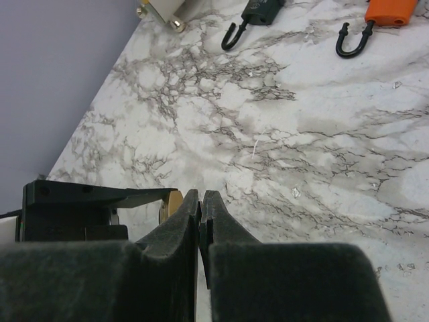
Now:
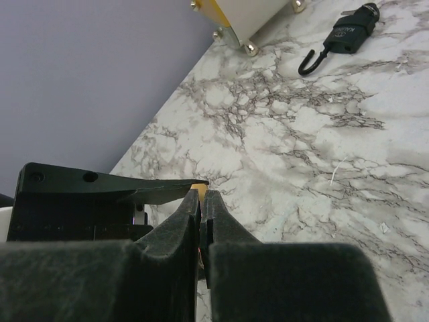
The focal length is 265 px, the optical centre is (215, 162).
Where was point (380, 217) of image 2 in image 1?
[292, 183]
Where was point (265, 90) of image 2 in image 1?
[193, 68]
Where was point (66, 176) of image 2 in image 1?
moved
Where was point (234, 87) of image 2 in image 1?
[164, 67]
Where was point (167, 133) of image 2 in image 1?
[105, 121]
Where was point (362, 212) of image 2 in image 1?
[278, 181]
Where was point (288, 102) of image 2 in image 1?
[214, 79]
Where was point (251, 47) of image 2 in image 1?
[176, 22]
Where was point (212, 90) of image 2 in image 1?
[144, 71]
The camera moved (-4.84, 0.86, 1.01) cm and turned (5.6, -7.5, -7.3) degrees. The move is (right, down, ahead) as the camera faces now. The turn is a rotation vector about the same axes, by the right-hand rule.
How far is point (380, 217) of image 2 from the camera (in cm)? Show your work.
Same point in image 1: (292, 183)
Lens distortion: small
Corrected for the turn = (292, 183) rotated by (-5.6, 7.5, 7.3) degrees = (327, 224)
Parallax in x = 327 - 380 = -53 px
Pixels from centre = 327 - 215 = 112 px
Depth = (focal length * move right - pixels from centre * move ahead) / parallax = (265 * (-4.84) - 112 * 1.01) / (-53) = (-1282.6 - 113.12) / (-53) = -1395.72 / (-53) = 26.3 cm
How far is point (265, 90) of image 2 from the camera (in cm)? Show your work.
Same point in image 1: (193, 68)
Lens distortion: small
Corrected for the turn = (193, 68) rotated by (-5.6, 7.5, 7.3) degrees = (238, 96)
Parallax in x = 238 - 265 = -27 px
Pixels from centre = 238 - 215 = 23 px
Depth = (focal length * move right - pixels from centre * move ahead) / parallax = (265 * (-4.84) - 23 * 1.01) / (-27) = (-1282.6 - 23.23) / (-27) = -1305.83 / (-27) = 48.4 cm
